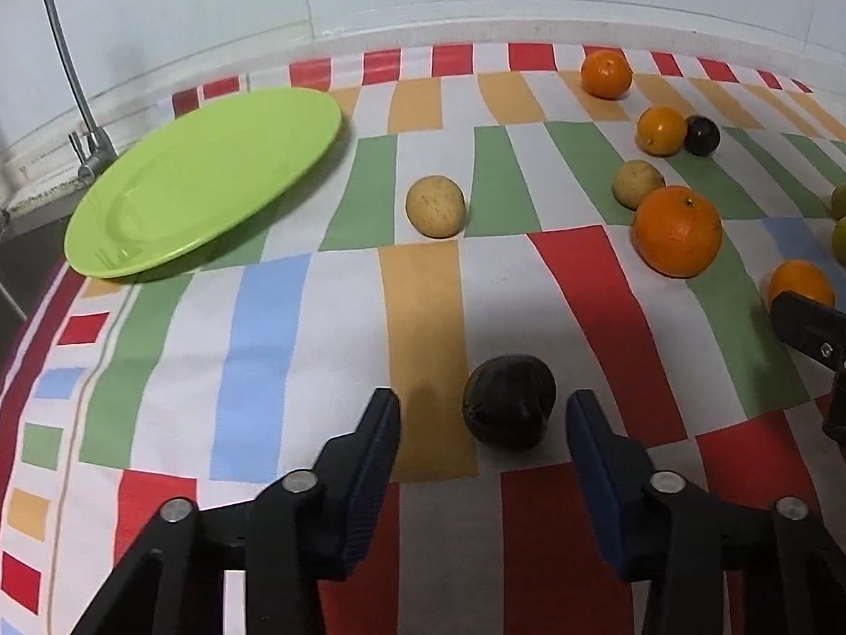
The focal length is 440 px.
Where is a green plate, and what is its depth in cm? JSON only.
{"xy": [212, 166], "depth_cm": 25.7}
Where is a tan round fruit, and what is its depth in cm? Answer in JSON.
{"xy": [434, 202], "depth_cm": 18.9}
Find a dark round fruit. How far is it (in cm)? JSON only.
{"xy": [509, 395], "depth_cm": 12.2}
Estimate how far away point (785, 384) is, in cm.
14.2
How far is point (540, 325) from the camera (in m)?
0.166
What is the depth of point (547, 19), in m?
0.356
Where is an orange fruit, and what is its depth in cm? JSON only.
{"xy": [675, 234], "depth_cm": 16.7}
